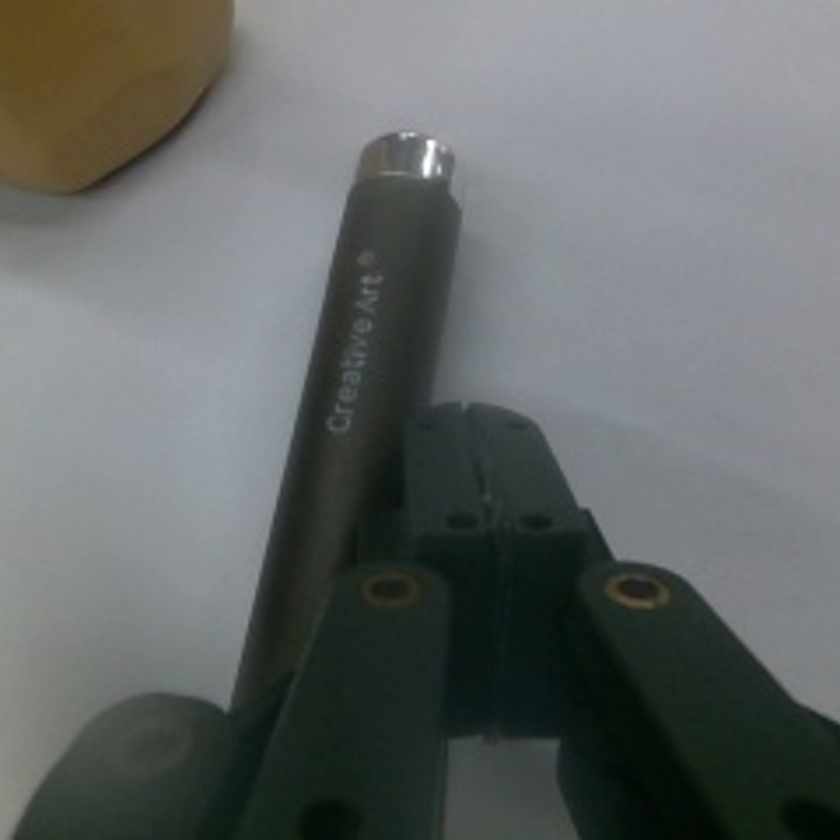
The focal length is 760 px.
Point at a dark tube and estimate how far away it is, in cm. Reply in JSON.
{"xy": [369, 372], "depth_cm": 8.9}
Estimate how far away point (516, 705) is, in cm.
7.7
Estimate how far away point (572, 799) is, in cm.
7.8
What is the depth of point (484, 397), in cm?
12.2
